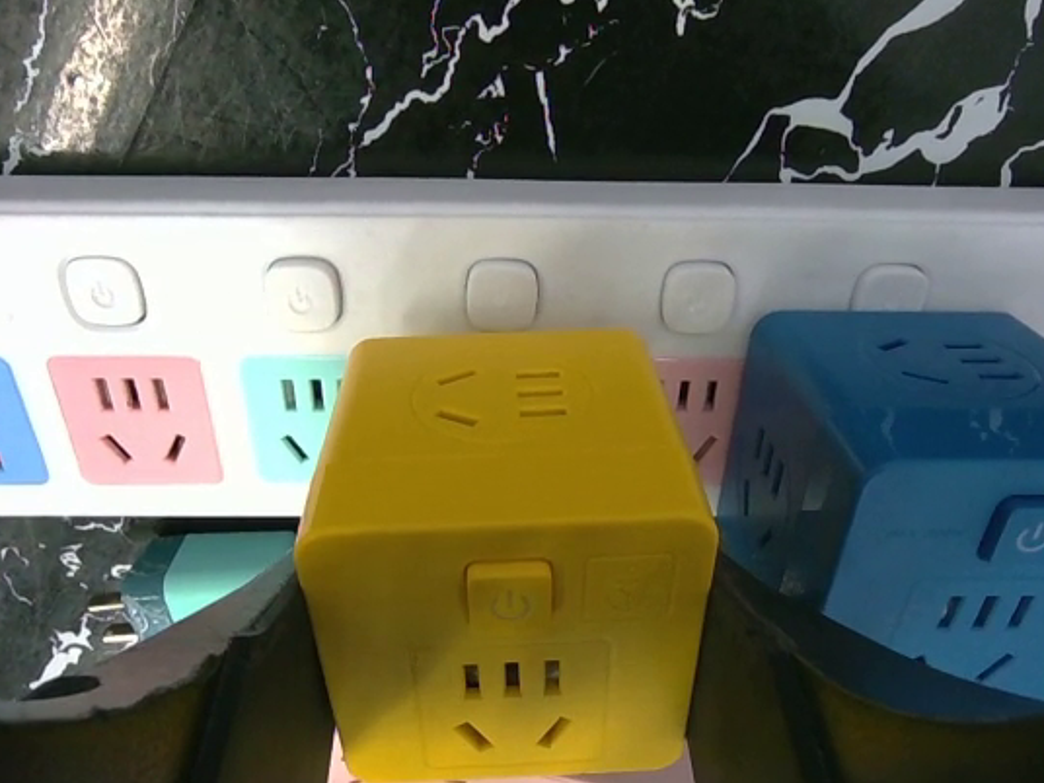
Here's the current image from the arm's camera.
* **the small yellow charger at (505, 548) → the white power strip at (215, 275) length:** 94 mm
* **the white power strip at (215, 275) camera distance:** 158 mm
* **width of the small yellow charger in scene:** 59 mm
